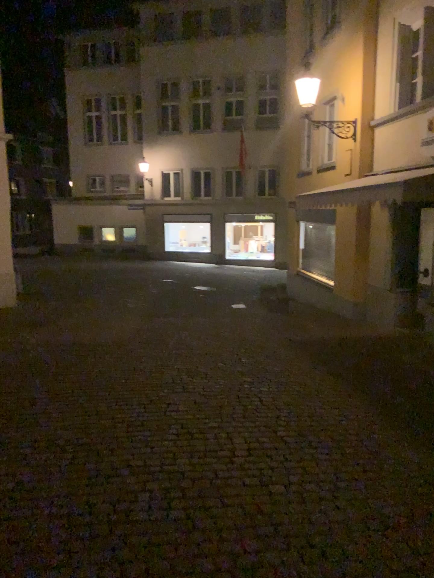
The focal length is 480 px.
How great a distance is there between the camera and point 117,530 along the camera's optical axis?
2.47 metres

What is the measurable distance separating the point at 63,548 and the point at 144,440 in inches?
50.2

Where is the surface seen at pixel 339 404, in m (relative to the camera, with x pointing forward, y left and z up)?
(4.58, -1.17, -1.16)

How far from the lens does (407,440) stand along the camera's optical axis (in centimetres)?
379

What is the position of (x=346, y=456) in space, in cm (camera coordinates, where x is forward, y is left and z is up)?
(344, -93, -124)

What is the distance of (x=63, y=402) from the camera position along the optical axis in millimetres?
4367

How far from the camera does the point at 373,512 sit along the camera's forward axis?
2.73 m

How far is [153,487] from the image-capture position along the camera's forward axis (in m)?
2.89

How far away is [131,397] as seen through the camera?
14.9 ft

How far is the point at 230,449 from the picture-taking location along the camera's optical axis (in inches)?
137

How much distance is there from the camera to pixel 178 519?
8.46 feet

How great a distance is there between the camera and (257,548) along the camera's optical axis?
2371 mm

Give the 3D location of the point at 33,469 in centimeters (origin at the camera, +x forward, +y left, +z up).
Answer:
(309, 117, -120)

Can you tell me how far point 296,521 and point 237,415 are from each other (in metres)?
1.59
